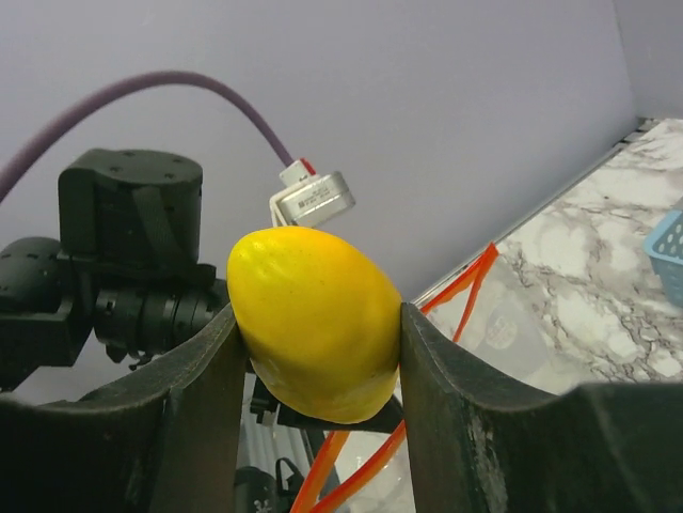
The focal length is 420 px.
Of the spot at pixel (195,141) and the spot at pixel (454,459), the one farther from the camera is the spot at pixel (195,141).
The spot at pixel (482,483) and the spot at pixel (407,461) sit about 46.6 centimetres from each other.
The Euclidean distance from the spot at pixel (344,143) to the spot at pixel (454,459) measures 54.1 centimetres.
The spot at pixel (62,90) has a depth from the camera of 46.3 centimetres.
